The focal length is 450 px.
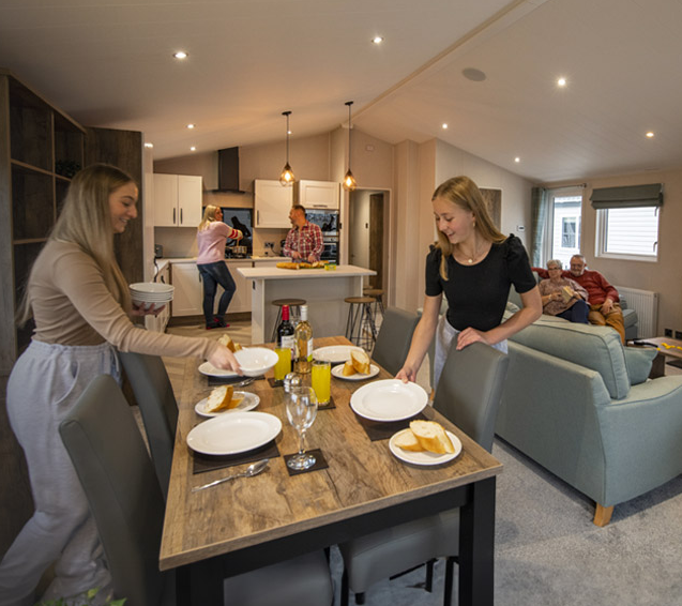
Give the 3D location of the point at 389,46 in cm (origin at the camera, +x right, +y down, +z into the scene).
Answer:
(40, -211, 359)

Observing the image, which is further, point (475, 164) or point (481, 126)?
point (475, 164)

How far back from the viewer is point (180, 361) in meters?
4.69

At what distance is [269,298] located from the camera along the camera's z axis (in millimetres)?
4753

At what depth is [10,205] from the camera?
5.89 ft

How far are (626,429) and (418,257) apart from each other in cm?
524

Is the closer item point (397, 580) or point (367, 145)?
point (397, 580)

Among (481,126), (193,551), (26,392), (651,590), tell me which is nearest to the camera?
(193,551)

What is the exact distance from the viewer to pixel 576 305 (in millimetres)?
4862

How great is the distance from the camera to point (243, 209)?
7.02m

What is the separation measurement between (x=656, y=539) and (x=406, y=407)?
5.02 feet

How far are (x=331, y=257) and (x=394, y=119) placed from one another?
2283mm

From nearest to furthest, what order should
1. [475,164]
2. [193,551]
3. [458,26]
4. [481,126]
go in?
[193,551]
[458,26]
[481,126]
[475,164]

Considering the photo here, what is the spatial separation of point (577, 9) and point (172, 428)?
3630mm

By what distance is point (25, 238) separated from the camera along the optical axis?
8.22 ft

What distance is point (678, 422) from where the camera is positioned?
91.8 inches

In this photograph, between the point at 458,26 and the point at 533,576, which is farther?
the point at 458,26

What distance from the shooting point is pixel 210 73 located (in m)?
3.10

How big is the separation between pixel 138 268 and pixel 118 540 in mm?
2847

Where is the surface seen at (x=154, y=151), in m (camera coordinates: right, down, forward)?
(-2.40, -1.96, 5.71)

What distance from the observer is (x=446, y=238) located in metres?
1.99

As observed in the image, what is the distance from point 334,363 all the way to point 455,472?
3.32 feet

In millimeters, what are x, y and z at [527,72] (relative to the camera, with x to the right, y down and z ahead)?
(1696, -2104, 3977)
